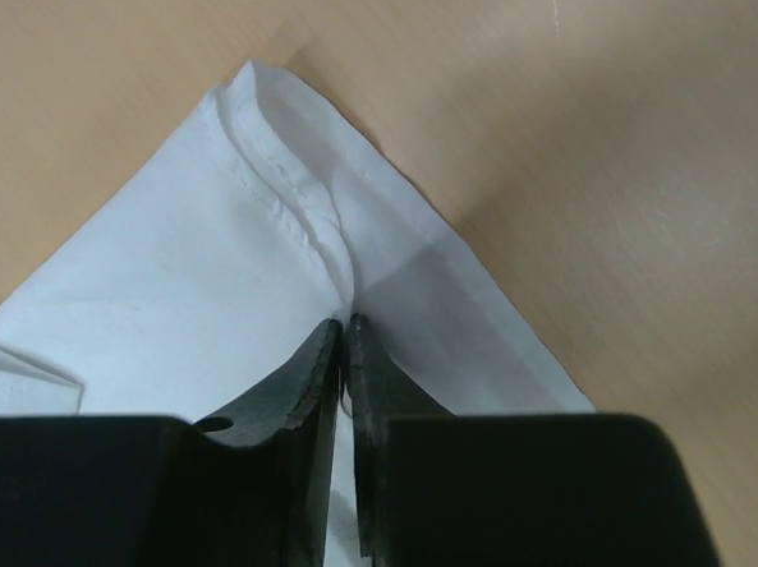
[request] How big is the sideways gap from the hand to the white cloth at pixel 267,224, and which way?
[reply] left by 0.022 m
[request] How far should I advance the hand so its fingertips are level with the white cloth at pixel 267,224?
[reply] 0.021 m
